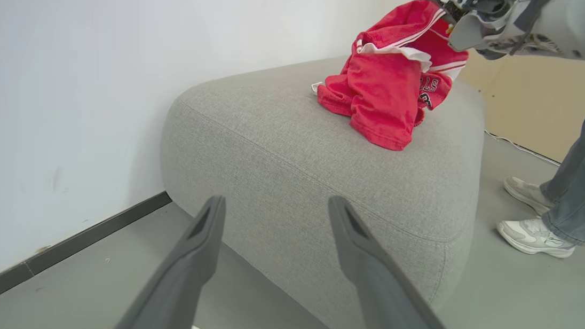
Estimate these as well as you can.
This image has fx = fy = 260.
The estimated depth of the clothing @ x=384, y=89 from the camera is 37 cm.
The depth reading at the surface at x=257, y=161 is 37 cm.
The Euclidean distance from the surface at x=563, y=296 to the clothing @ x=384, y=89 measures 86 cm.
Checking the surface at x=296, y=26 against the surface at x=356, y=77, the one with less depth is the surface at x=356, y=77.
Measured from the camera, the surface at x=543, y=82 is 131 cm away.
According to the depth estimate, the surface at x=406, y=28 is 36 cm from the camera.
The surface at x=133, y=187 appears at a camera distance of 54 cm.
